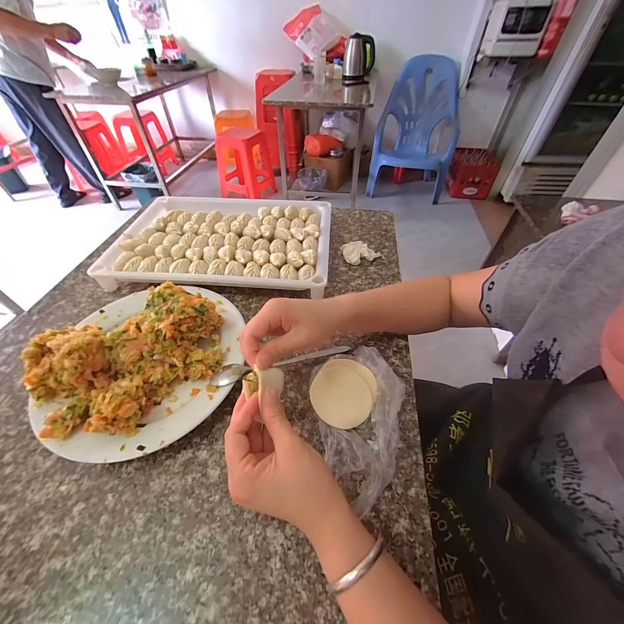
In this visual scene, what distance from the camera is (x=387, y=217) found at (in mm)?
618

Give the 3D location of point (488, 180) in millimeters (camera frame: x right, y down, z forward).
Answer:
(1380, -1028, 2137)

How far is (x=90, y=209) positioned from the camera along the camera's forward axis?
216.7 centimetres

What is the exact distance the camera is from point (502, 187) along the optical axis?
7.060 ft

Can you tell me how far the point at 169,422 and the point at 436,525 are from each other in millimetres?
346

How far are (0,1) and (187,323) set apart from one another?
7.722 ft

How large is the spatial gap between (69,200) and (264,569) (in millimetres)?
2871

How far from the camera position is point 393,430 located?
11.30 inches

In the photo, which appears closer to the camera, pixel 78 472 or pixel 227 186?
pixel 78 472

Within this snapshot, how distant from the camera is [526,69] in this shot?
181.7 centimetres

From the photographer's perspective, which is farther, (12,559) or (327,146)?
(327,146)

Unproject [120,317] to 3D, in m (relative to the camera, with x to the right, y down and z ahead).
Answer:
(-0.284, 0.008, 0.404)

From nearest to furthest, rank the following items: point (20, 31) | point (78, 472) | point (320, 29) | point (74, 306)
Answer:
point (78, 472)
point (74, 306)
point (20, 31)
point (320, 29)

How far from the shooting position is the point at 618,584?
19.2 cm

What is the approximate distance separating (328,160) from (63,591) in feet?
8.137

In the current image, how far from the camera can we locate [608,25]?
1.492 metres

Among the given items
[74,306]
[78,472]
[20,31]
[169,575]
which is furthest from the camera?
[20,31]

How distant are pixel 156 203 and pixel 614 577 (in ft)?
2.604

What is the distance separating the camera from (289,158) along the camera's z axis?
2317 millimetres

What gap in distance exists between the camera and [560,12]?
1.577 metres

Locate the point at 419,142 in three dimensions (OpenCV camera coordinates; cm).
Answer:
(88.2, -138.5, 223.3)

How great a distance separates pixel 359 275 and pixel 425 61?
243.1 cm

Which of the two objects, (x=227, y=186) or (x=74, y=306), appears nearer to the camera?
(x=74, y=306)
